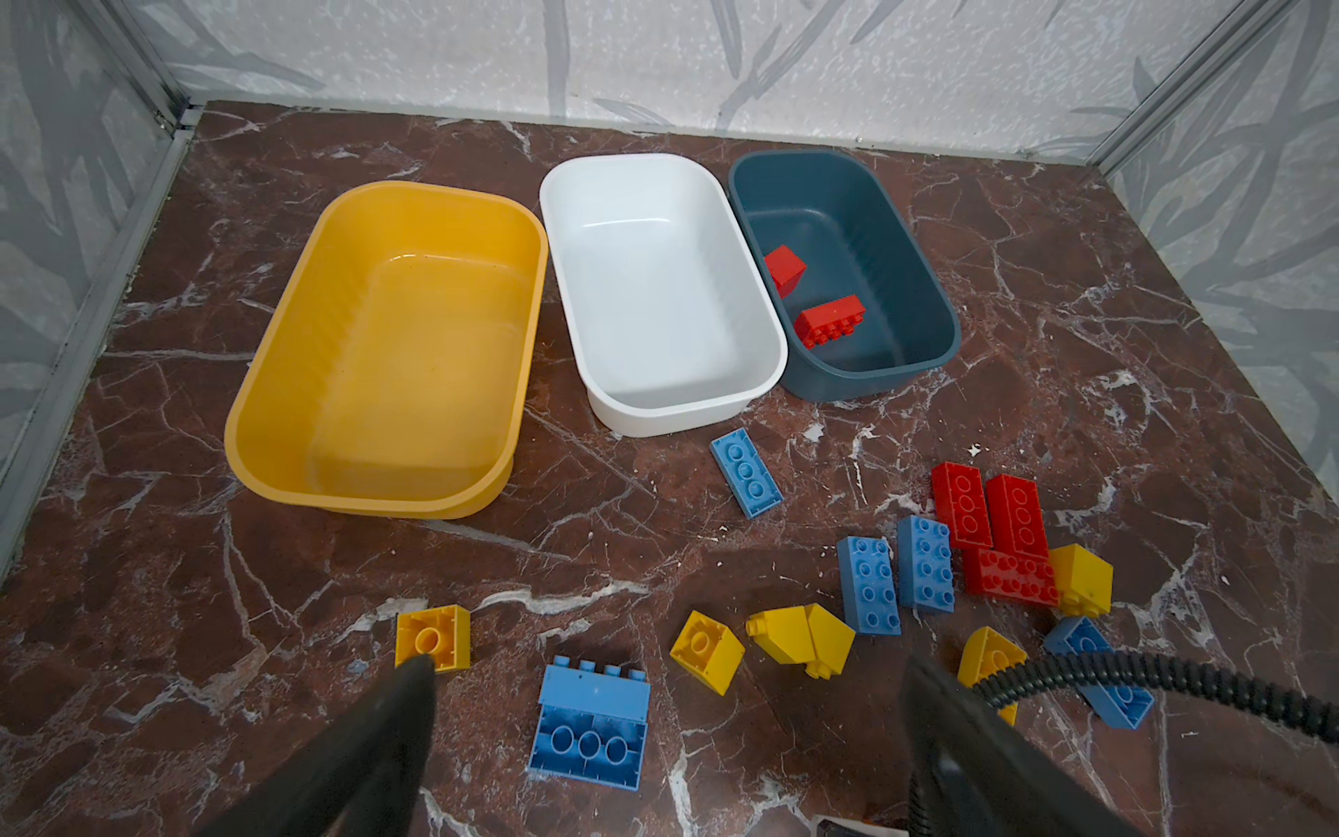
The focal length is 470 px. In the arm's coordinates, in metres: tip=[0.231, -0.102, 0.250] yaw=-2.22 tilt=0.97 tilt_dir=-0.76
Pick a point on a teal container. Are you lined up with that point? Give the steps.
Teal container: pixel (855, 381)
Going straight down, the gripper lands at: (603, 689)
Offset right in the picture ≈ 0.184 m
Offset up in the picture ≈ 0.197 m
Picture right, in the arm's axes = (cos(yaw), sin(yaw)) = (cos(-2.22), sin(-2.22)) = (-0.605, -0.797)
Picture up, in the arm's axes = (-sin(yaw), cos(yaw)) = (0.797, -0.605)
Move = offset right × picture right + offset up × picture up = 0.184 × (-0.605, -0.797) + 0.197 × (0.797, -0.605) = (0.046, -0.266) m
Goal = tip + move = (0.231, -0.102) + (0.046, -0.266) = (0.277, -0.368) m
Distance to move = √(0.046² + (-0.266)²) = 0.270 m
Lined up (within 0.02 m)? 0.270 ≥ 0.02, so no
